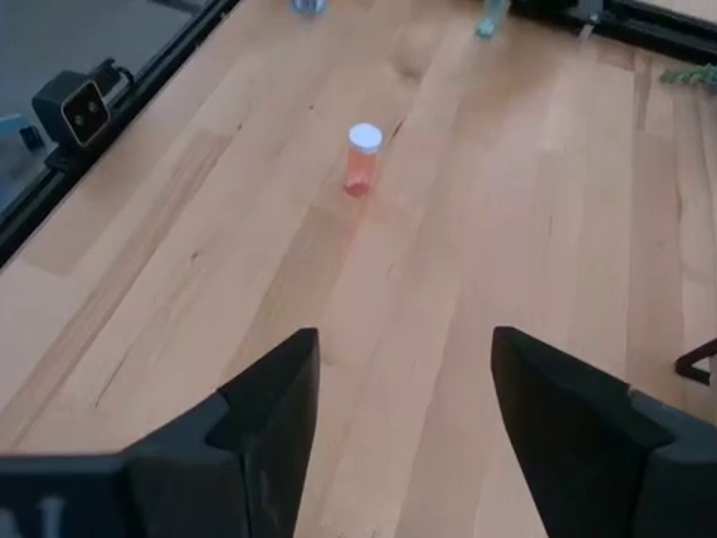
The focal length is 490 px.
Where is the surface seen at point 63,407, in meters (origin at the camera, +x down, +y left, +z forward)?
(0.090, 0.192, 0.312)

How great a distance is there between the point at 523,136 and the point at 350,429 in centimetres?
35.1

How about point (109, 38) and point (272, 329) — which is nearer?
point (272, 329)

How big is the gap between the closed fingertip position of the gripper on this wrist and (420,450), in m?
0.242

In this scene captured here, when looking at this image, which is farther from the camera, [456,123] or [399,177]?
[456,123]

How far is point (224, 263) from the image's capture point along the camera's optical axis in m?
0.381

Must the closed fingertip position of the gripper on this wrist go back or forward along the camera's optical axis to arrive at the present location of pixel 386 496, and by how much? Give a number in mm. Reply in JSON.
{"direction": "forward", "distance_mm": 198}

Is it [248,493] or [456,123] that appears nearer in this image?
[248,493]

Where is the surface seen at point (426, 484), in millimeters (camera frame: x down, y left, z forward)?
(140, -44, 314)

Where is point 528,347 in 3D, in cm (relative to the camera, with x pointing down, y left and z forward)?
(1.5, -3.2, 9.2)

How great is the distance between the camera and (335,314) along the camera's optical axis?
14.56 inches

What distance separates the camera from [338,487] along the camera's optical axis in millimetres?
307

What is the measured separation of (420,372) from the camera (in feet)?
1.161

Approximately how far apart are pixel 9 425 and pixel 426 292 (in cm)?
30.0

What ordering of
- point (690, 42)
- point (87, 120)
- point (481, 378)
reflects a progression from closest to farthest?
point (481, 378) < point (87, 120) < point (690, 42)

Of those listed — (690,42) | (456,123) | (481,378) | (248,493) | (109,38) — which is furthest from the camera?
(109,38)

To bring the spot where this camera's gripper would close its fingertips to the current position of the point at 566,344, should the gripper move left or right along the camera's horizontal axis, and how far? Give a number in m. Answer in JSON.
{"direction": "right", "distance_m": 0.154}

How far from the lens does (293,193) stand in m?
0.425

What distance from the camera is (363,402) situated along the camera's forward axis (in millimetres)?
338

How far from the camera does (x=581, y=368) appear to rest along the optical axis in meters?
0.082

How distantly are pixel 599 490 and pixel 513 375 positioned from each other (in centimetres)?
2.9

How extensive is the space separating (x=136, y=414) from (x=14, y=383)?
0.277 ft

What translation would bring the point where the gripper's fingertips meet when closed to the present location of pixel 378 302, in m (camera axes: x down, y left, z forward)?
(0.009, -0.005, 0.270)

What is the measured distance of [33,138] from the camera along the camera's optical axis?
4.655 ft

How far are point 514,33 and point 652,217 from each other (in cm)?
29.2

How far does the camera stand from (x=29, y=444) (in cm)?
29.9

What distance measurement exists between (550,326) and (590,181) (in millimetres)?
179
